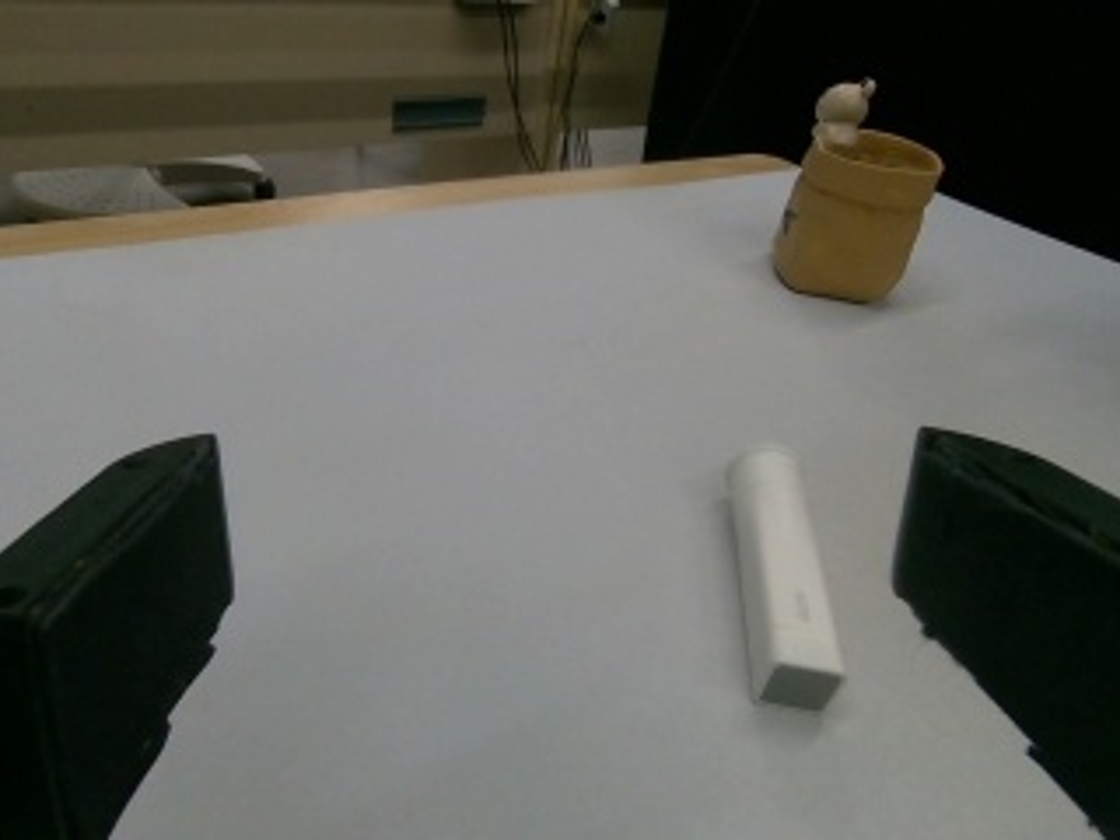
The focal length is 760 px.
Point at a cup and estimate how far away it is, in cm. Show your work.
Position in the image: (869, 183)
Opposite edges: (791, 192), (916, 238)
Apparent size = √((916 - 791)² + (238 - 192)²) = 133 px
Physical size ≈ 6.8 cm
Distance from the camera = focal length × physical size / apparent size = 760 × 6.8 / 133 = 38.9 cm
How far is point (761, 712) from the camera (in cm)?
20.5
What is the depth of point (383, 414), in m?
0.301
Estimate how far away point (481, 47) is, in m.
1.490
